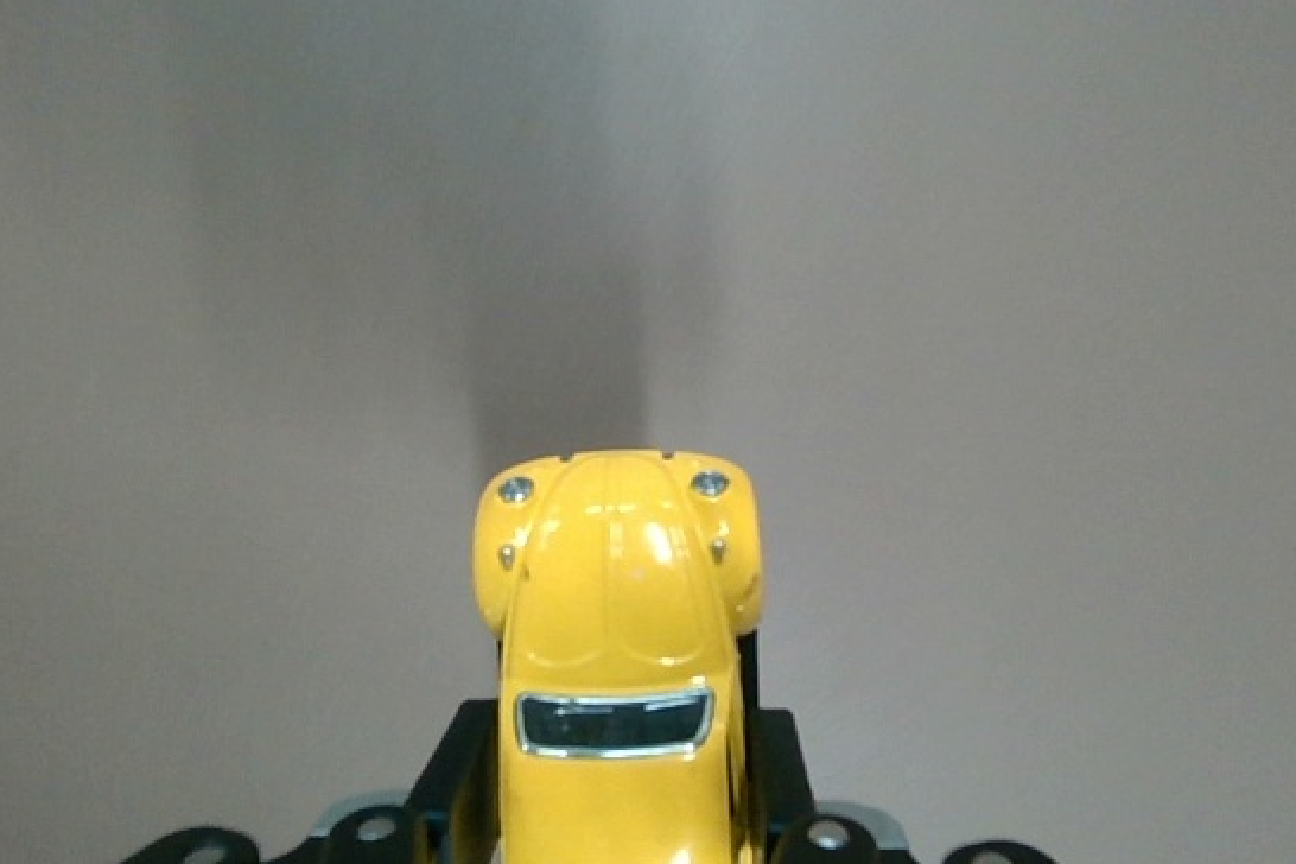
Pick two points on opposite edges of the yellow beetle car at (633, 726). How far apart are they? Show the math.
Physical size ~ 3.7 cm
Opposite edges: (499, 726), (741, 726)
Size in the image = 741 - 499 = 242 px
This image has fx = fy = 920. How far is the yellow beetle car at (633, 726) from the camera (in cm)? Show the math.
Distance = focal length * physical size / size in the image = 920 * 3.7 / 242 = 14.1 cm
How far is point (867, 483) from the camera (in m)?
0.277
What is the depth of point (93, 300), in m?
0.253
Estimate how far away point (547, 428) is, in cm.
26.7
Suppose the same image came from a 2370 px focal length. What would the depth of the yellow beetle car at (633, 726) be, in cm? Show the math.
Distance = focal length * physical size / size in the image = 2370 * 3.7 / 242 = 36.2 cm
